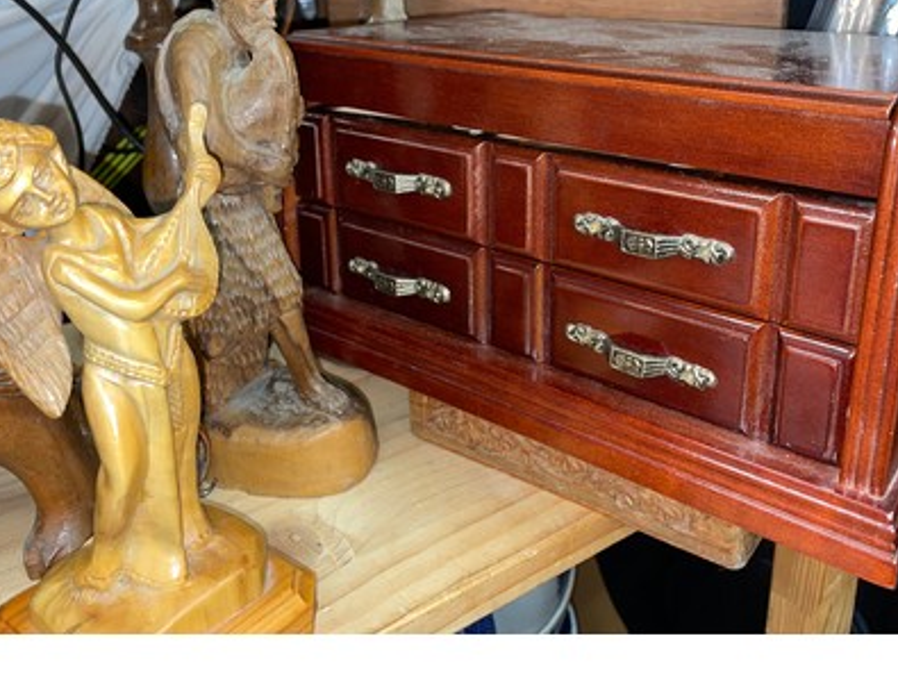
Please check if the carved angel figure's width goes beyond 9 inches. No.
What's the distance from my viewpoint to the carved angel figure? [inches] Looks like 23.8 inches.
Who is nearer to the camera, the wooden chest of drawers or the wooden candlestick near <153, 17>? Going with the wooden chest of drawers.
